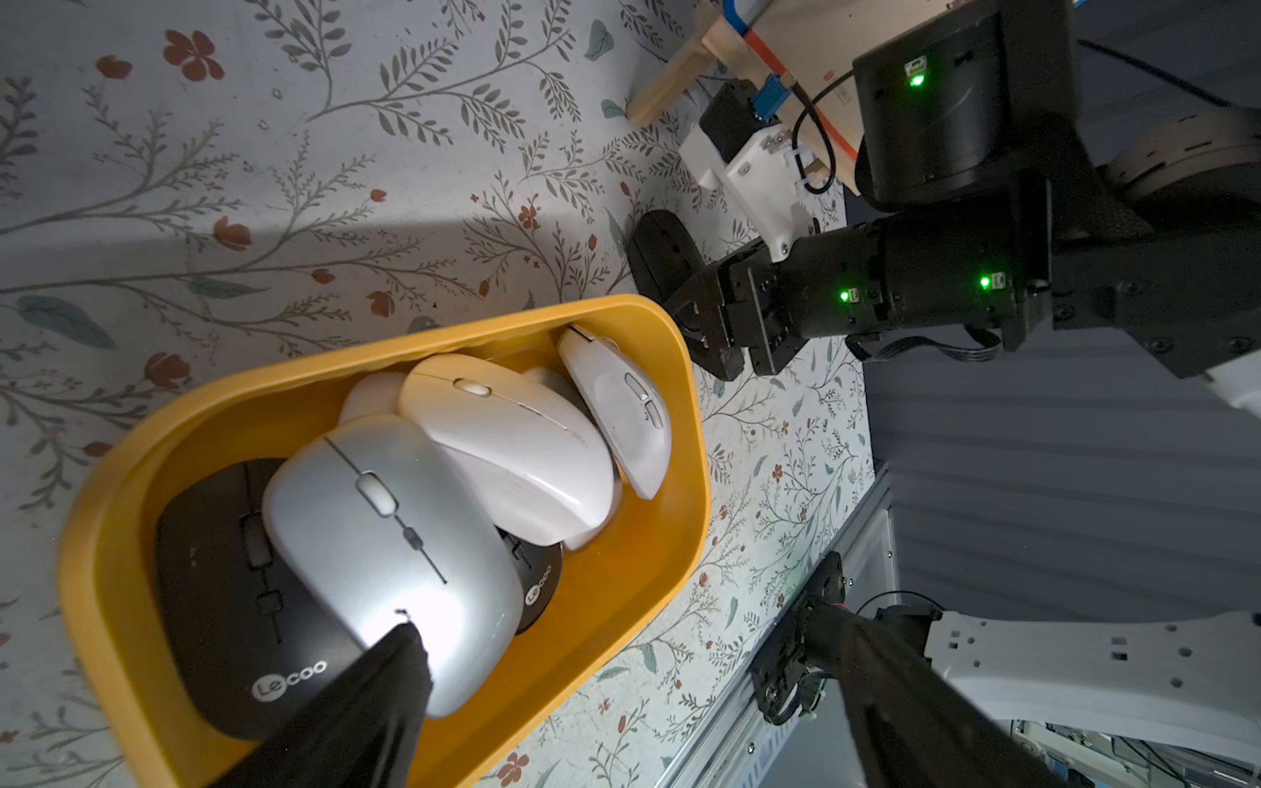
the mice at (383, 532) end-to-end length:
102 millimetres.
distance the storage box at (624, 565) to the mice at (383, 532):
163 millimetres.
farther item, the storage box at (624, 565) vs the mice at (383, 532):
The storage box.
